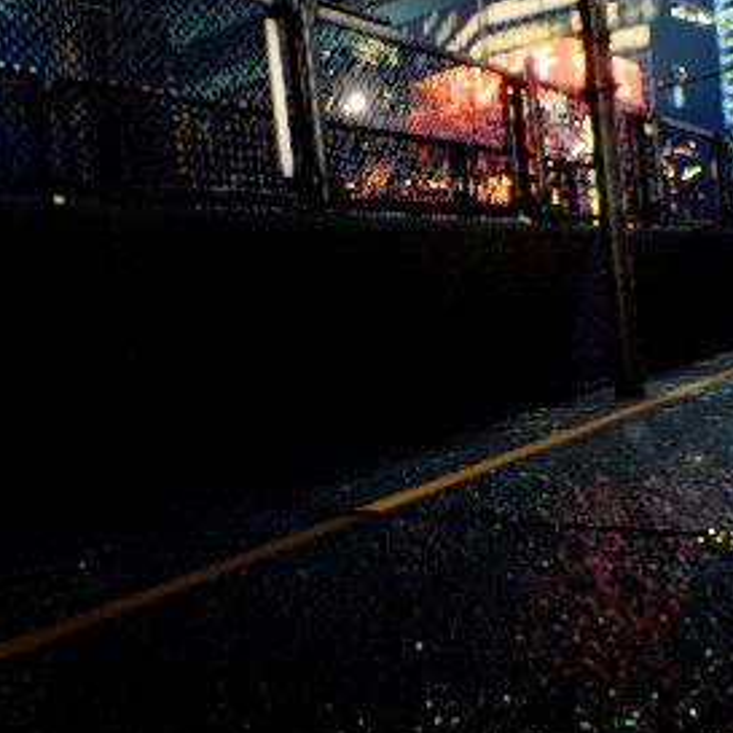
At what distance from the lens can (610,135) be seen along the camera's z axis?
19.8 feet

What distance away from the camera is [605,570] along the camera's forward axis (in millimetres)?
2364

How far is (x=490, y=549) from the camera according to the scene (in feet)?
8.93

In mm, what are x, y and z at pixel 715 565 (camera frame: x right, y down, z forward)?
(959, 543, 2288)

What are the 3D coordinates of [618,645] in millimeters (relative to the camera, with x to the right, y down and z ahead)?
(558, 611, 1850)

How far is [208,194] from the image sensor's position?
4.36 metres

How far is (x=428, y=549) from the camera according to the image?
2.81 m

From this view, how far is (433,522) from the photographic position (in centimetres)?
317

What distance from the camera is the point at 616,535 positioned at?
269cm

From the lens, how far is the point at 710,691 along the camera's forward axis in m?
1.59

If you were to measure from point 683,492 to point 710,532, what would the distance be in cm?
35

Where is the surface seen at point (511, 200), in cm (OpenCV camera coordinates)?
(117, -132, 674)

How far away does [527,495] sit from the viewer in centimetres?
341
